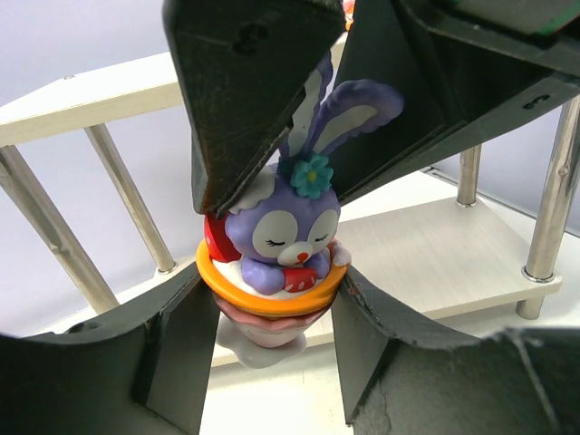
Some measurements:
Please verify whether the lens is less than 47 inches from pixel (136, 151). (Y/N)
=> Y
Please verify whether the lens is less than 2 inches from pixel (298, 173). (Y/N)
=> N
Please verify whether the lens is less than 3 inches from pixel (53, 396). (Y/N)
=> Y
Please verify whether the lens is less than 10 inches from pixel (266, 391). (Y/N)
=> N
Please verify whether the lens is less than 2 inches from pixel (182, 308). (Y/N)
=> N
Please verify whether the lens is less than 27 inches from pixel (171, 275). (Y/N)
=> Y
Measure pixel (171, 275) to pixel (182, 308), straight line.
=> 18.1 inches
